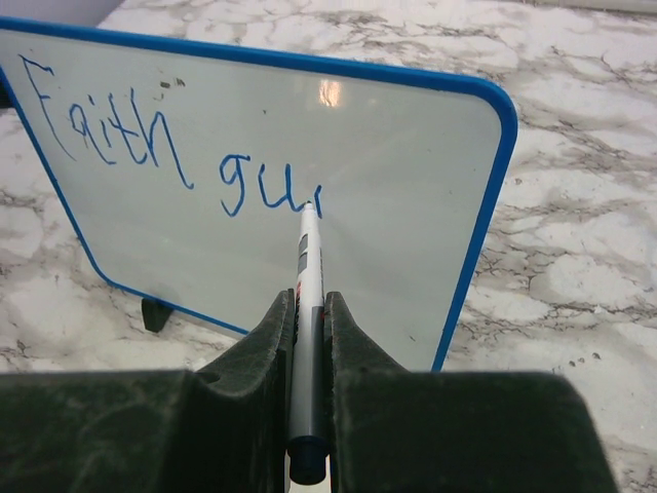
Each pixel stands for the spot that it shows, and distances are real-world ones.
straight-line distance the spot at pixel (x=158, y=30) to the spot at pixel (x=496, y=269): 0.58 metres
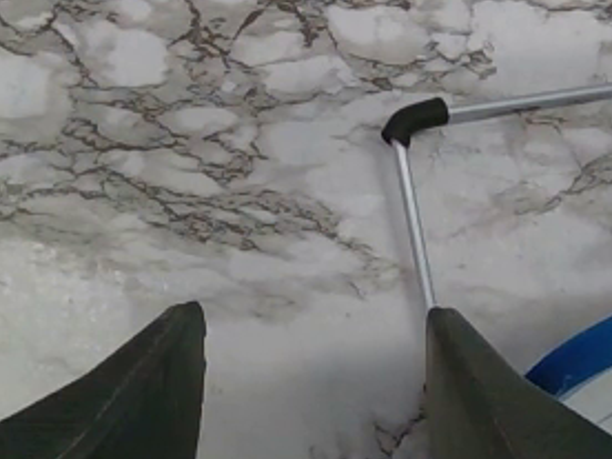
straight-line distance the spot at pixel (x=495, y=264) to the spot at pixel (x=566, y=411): 0.23 metres
